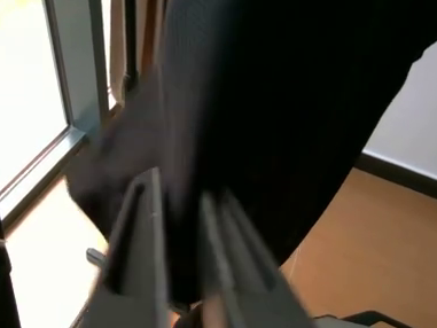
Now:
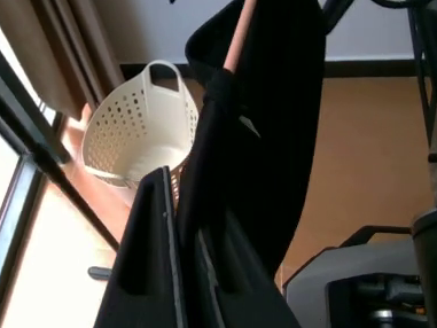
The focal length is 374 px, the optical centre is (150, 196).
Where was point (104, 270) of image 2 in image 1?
[100, 254]
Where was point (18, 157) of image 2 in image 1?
[66, 126]
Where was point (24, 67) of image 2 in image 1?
[112, 49]
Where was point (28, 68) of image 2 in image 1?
[114, 51]
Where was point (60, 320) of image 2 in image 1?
[39, 287]
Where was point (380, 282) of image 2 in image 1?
out of view
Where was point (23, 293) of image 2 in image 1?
[15, 247]
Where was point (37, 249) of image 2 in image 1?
[46, 214]
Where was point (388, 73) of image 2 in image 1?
[431, 193]
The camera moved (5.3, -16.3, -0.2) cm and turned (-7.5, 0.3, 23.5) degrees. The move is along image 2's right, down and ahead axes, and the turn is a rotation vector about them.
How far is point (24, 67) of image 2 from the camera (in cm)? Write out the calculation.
Same point in image 1: (112, 49)
Lens distortion: small
Without the rotation = (112, 49) rotated by (7.5, -0.3, -23.5) degrees = (39, 21)
Parallax in y = 21 − 67 = -46 px
Pixels from centre = 21 − 196 = -175 px
Depth = (focal length × move down − pixels from centre × move ahead) ÷ parallax = (374 × (-16.3) − (-175) × (-0.2)) ÷ (-46) = (-6096.2 − 35) ÷ (-46) = -6131.2 ÷ (-46) = 133.3 cm
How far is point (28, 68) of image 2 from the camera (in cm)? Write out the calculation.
Same point in image 1: (114, 51)
Lens distortion: small
Without the rotation = (114, 51) rotated by (7.5, -0.3, -23.5) degrees = (42, 22)
Parallax in y = 22 − 68 = -46 px
Pixels from centre = 22 − 196 = -174 px
Depth = (focal length × move down − pixels from centre × move ahead) ÷ parallax = (374 × (-16.3) − (-174) × (-0.2)) ÷ (-46) = (-6096.2 − 34.8) ÷ (-46) = -6131 ÷ (-46) = 133.3 cm
